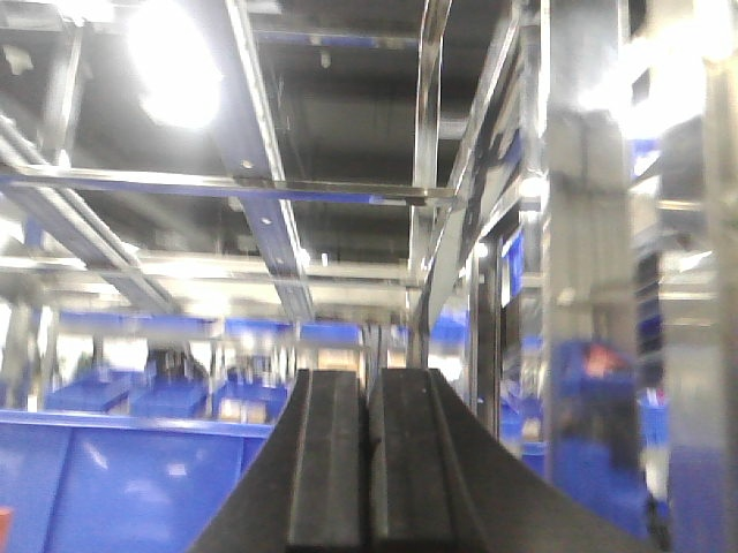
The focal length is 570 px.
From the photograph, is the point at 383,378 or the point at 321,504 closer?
the point at 321,504

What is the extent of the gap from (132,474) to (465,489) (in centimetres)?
62.3

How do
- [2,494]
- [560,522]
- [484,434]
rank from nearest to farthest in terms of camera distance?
[560,522] < [484,434] < [2,494]

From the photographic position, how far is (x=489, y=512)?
7.2 cm

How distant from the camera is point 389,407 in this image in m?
0.095

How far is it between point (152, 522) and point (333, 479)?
24.00 inches

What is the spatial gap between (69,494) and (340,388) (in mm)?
619

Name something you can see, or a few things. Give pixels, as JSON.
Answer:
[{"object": "bright lamp", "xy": [174, 63]}]

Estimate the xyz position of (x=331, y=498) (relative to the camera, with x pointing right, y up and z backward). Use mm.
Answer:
(-5, -32, -75)

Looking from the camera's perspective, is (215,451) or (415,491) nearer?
(415,491)

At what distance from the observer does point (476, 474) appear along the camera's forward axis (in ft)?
0.263

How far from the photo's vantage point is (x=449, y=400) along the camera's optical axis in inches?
3.92

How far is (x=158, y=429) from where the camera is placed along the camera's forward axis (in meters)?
0.619

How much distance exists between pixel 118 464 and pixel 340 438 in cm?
61.1

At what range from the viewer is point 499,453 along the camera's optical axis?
0.086 metres

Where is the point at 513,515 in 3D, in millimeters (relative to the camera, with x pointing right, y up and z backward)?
(18, -32, -71)

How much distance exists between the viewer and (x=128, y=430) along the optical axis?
616mm

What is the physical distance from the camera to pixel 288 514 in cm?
7.4
